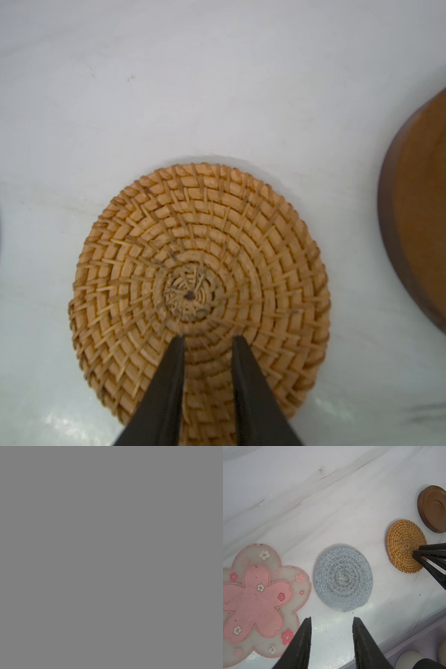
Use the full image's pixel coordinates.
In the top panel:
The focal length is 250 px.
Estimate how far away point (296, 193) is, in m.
0.106
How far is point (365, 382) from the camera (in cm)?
9.2
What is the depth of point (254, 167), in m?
0.110
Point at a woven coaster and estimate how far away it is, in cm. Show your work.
Pixel: (198, 240)
Opposite edges: (78, 260), (326, 348)
Apparent span = sqrt((326 - 78)^2 + (348 - 260)^2) = 263 px
Physical span ≈ 10.0 cm
Distance from the camera = focal length * physical span / apparent span = 250 * 10.0 / 263 = 9.5 cm
